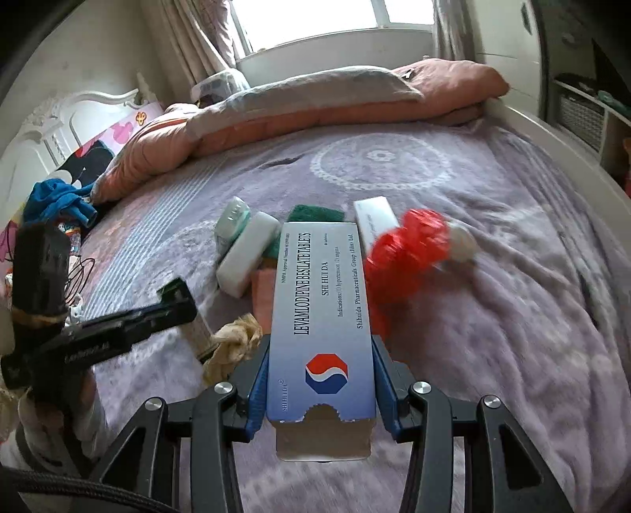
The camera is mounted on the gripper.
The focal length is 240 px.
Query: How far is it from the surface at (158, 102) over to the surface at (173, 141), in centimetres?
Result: Approximately 131cm.
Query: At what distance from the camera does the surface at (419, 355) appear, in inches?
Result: Approximately 7in.
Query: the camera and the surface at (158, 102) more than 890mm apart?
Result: Yes.
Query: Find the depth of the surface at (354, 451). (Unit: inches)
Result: Approximately 3in.
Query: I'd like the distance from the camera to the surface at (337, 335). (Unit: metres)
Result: Approximately 0.10m.
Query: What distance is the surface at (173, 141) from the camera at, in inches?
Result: Approximately 26in.
